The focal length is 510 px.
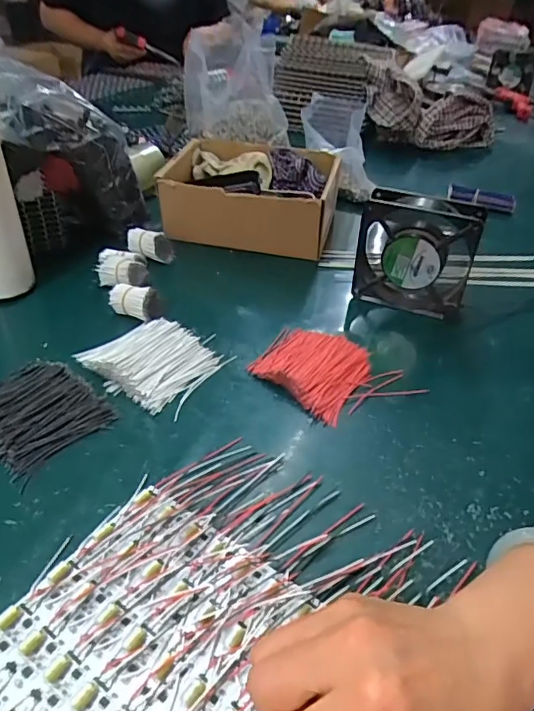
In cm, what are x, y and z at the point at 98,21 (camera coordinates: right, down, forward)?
(-42.1, -83.3, 126.3)

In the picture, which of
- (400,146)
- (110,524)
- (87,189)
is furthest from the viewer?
(400,146)

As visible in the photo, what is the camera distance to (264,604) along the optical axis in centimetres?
30.3

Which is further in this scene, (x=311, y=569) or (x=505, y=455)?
(x=505, y=455)

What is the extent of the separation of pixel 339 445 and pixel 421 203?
266mm

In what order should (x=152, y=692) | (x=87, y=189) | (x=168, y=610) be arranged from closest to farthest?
(x=152, y=692) < (x=168, y=610) < (x=87, y=189)

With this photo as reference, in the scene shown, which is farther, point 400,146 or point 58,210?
point 400,146

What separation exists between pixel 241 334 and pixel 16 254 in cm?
25.2

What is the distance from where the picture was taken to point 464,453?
41.1cm

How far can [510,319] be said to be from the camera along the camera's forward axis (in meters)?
0.56

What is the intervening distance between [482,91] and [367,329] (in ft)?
3.54

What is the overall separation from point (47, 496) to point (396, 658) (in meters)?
0.26

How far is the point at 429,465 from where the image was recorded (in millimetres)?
400

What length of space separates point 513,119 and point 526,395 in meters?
1.17

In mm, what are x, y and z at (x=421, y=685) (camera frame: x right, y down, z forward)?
(62, 132, 203)

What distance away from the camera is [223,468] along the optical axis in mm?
388

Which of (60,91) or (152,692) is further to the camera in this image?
(60,91)

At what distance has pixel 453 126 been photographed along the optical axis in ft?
3.41

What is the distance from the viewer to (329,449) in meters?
0.41

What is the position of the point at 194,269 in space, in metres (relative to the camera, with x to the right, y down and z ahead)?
(-0.088, -0.104, 0.616)

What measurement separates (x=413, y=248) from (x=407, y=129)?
60.5 cm

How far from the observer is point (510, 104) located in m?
1.39

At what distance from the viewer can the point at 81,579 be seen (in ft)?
1.03
